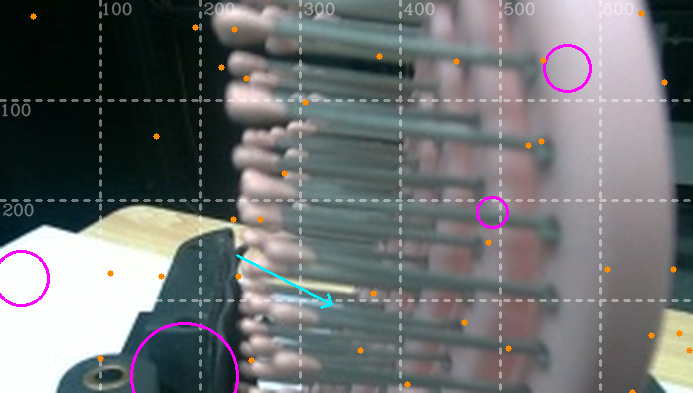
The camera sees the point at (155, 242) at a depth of 0.5 m.
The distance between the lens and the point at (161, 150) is 1.3 m.
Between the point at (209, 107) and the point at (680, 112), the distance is 1.1 m.
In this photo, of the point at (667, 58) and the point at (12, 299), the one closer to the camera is the point at (12, 299).
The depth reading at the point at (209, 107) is 1.4 m.
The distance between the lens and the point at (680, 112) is 1.4 m.
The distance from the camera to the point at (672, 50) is 1.4 m.
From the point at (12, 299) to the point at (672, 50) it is 1.4 m.
